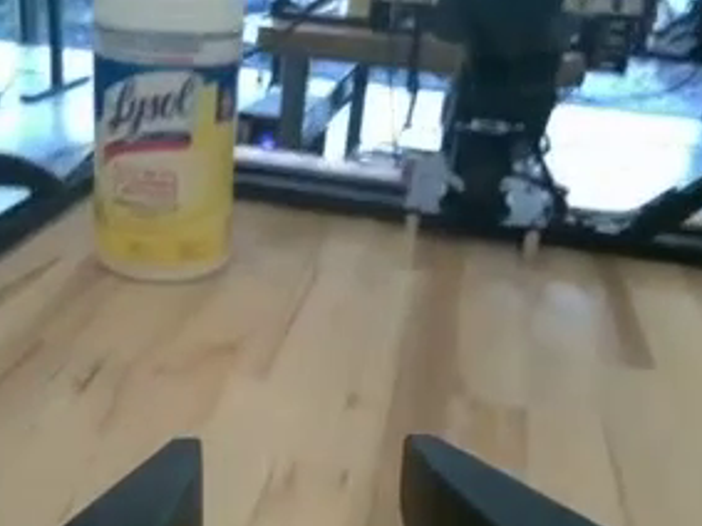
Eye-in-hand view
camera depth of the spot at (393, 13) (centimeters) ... 59.2
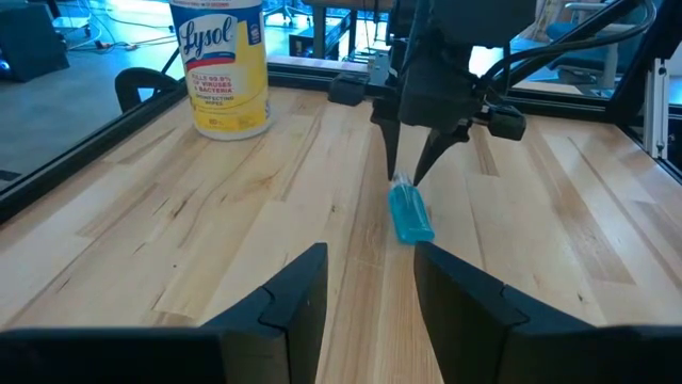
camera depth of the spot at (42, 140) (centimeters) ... 213.5
